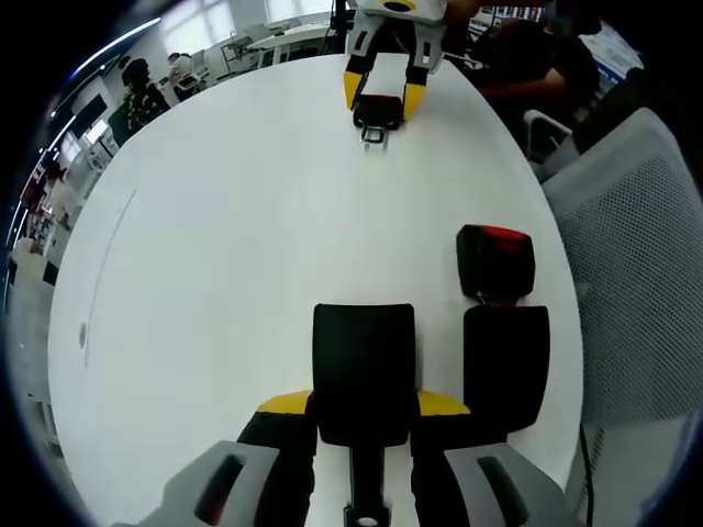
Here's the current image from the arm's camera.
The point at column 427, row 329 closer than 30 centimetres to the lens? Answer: yes
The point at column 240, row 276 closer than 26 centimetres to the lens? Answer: yes
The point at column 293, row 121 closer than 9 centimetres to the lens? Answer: no
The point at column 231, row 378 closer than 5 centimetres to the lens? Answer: no
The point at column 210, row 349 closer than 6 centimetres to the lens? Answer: no
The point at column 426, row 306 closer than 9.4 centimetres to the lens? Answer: no
